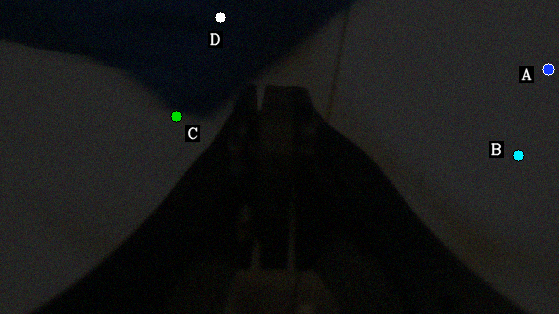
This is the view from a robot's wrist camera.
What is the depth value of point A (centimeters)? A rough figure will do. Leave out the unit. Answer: 14
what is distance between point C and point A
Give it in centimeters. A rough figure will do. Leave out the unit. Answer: 13
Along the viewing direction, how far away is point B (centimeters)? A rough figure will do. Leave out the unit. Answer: 15
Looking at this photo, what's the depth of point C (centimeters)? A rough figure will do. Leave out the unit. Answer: 16
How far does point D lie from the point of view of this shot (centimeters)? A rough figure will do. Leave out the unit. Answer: 15
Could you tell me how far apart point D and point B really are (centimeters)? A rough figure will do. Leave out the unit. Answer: 12
